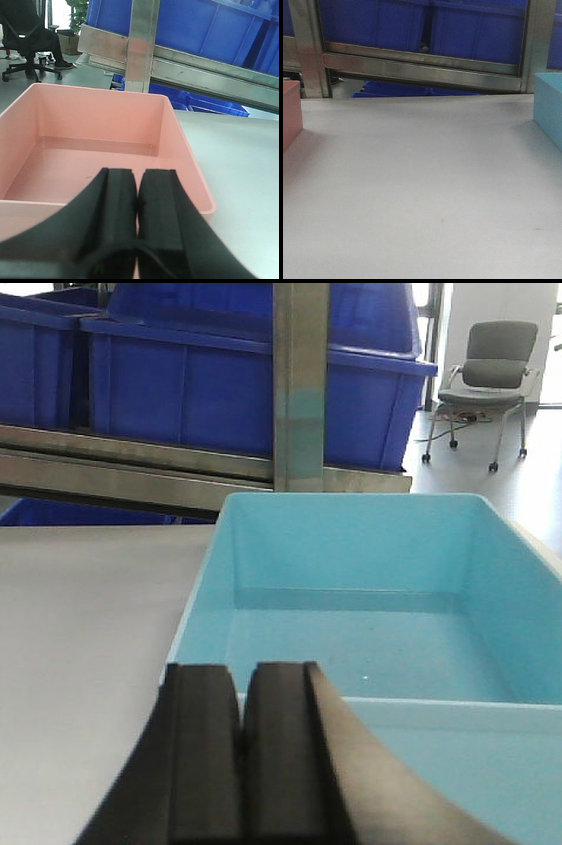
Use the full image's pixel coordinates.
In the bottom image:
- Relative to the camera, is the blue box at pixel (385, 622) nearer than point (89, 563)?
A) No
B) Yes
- B)
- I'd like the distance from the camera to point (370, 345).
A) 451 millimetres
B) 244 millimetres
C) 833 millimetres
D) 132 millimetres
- C)
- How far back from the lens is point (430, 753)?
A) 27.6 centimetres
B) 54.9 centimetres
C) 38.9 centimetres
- A)
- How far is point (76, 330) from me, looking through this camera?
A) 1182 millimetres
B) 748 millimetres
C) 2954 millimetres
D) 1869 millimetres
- B)
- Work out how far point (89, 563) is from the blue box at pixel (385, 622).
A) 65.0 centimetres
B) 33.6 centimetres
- B)
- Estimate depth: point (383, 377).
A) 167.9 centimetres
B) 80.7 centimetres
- B)
